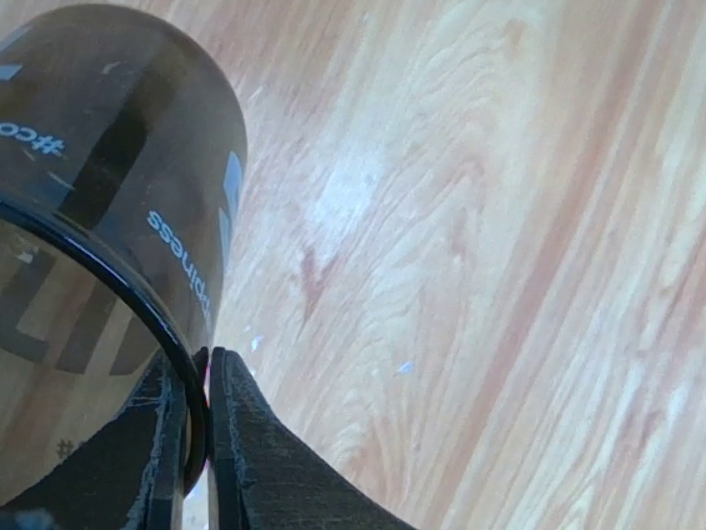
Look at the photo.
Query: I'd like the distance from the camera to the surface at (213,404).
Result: Roughly 11.4 centimeters.
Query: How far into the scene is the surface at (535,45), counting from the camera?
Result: Depth: 29.5 centimeters.
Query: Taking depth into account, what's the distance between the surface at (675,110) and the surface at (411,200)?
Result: The distance is about 11.2 centimeters.
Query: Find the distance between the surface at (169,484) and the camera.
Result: The depth is 8.5 centimeters.
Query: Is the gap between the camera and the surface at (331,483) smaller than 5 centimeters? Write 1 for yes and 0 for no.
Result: 0
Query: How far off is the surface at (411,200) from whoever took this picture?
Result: The surface at (411,200) sits about 27.7 centimeters away.
